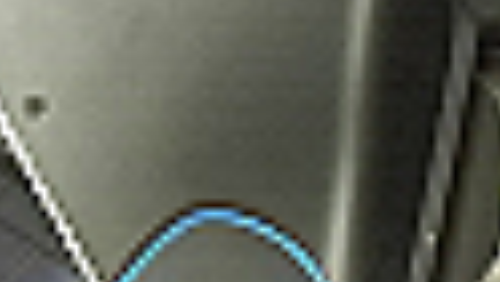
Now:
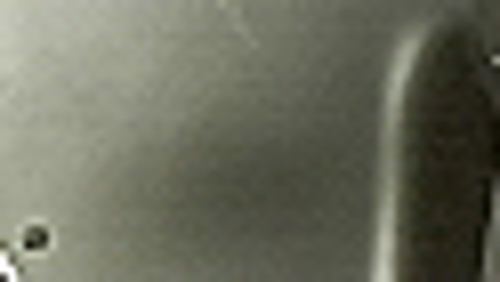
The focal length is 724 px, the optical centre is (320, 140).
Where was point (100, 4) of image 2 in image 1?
out of view
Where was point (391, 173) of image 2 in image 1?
[357, 67]
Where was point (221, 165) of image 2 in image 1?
[204, 50]
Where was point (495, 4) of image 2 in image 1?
out of view
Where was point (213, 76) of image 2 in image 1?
out of view
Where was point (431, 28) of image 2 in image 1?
out of view
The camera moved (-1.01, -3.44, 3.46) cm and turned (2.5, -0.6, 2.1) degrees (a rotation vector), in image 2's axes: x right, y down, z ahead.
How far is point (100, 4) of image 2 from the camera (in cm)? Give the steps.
Match in image 1: out of view, so can't triangulate
Estimated depth ≈ 27.7 cm
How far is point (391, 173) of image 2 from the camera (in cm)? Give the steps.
Match in image 1: (357, 67)
Lens distortion: small
Without the rotation = (357, 67) rotated by (-2.5, 0.6, -2.1) degrees = (362, 97)
Parallax in y = 97 - 173 = -76 px
Pixels from centre = 97 - 140 = -43 px
Depth = (focal length · move down - pixels from centre · move ahead) / parallax = (724 · (-3.44) - (-43) · 3.46) / (-76) = (-2490.56 - (-148.78)) / (-76) = -2341.78 / (-76) = 30.8 cm
